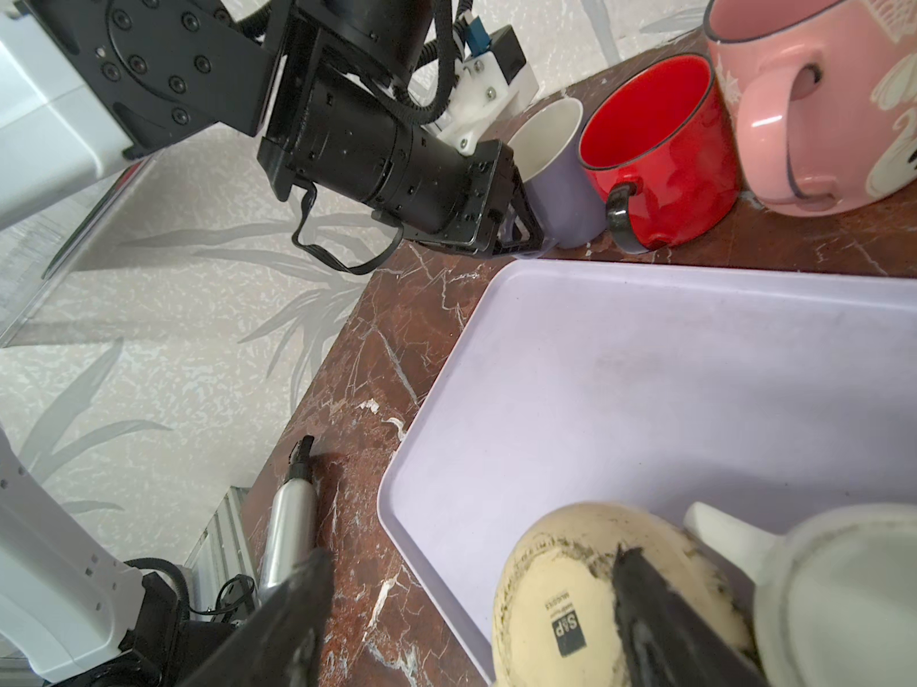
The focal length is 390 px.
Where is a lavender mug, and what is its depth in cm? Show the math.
Pixel: (557, 178)
Endpoints: (540, 111), (587, 242)
Size in pixels = √((587 - 540)² + (242 - 111)²) = 139 px
Actual size ≈ 11.7 cm
Depth = focal length × actual size / size in pixels = 390 × 11.7 / 139 = 32.8 cm
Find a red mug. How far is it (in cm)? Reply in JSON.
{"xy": [656, 149], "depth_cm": 22.6}
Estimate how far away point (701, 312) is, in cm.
24.9
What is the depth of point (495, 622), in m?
0.159
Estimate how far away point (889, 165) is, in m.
0.192
